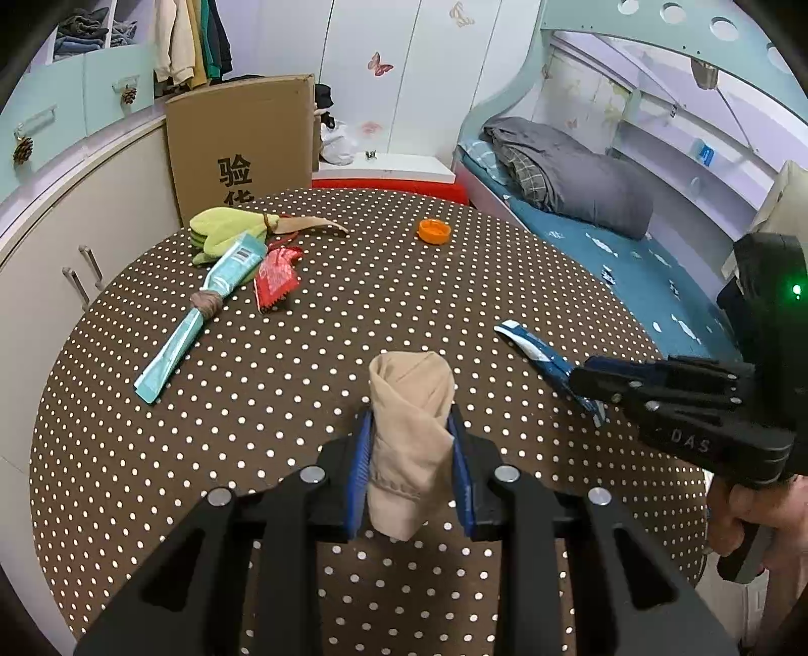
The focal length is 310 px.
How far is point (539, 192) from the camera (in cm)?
108.2
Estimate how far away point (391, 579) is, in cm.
10.9
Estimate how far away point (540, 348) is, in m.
0.205
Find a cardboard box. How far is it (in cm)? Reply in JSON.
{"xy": [242, 146], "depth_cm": 67.8}
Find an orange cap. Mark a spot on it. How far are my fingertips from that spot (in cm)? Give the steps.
Where the fingertips would meet: pixel (405, 417), depth ≈ 13.1 cm
Orange cap: pixel (434, 231), depth ≈ 28.2 cm
Forward = object depth − fingertip depth = 28.2 − 13.1 = 15.1 cm
Right of the fingertips ≈ 2.7 cm
Down from the fingertips ≈ -13.5 cm
Total distance = √(forward² + right² + down²) = √(15.1² + 2.7² + (-13.5)²) = 20.4 cm
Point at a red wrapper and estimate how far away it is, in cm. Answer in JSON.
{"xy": [275, 277], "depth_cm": 19.5}
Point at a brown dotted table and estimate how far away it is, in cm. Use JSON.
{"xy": [353, 328], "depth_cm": 20.4}
